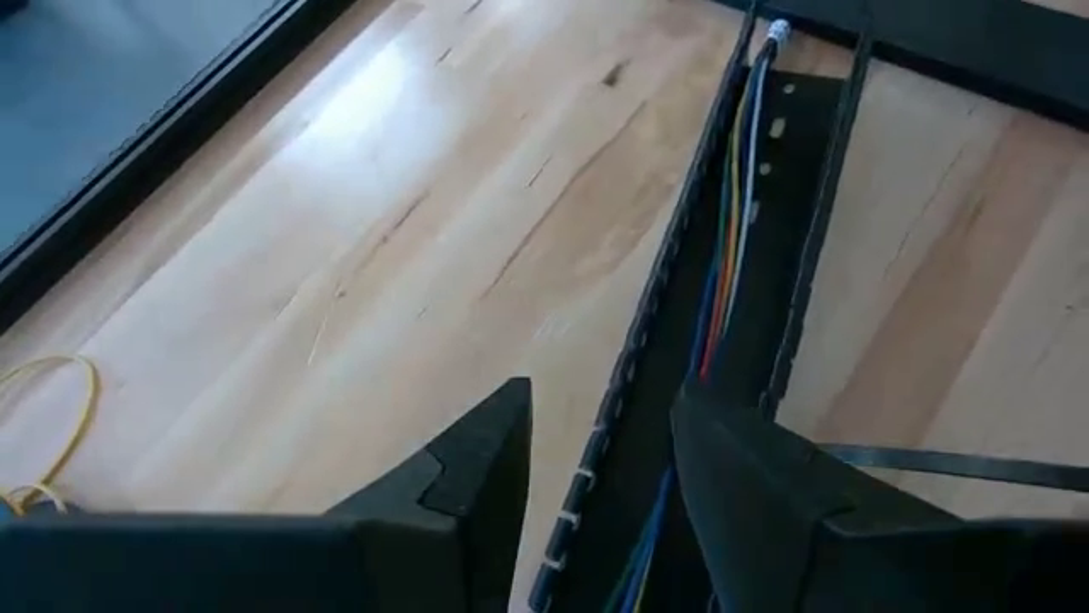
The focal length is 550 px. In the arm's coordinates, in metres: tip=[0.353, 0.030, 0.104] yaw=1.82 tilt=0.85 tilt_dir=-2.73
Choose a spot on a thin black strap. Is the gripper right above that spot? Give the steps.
Thin black strap: at (1014, 470)
Where the gripper would land: (631, 499)
Offset right in the picture: about 0.130 m
Offset up in the picture: about 0.005 m
Picture right, in the arm's axes = (cos(yaw), sin(yaw)) = (cos(1.82), sin(1.82)) = (-0.247, 0.969)
Picture up, in the arm's axes = (-sin(yaw), cos(yaw)) = (-0.969, -0.247)
Move = offset right * picture right + offset up * picture up = 0.130 * (-0.247, 0.969) + 0.005 * (-0.969, -0.247) = (-0.037, 0.125) m
Goal = tip + move = (0.353, 0.030) + (-0.037, 0.125) = (0.316, 0.155) m
Length of the move = sqrt((-0.037)^2 + 0.125^2) = 0.130 m
Lined up (within 0.02 m)? 0.130 >= 0.02, so no
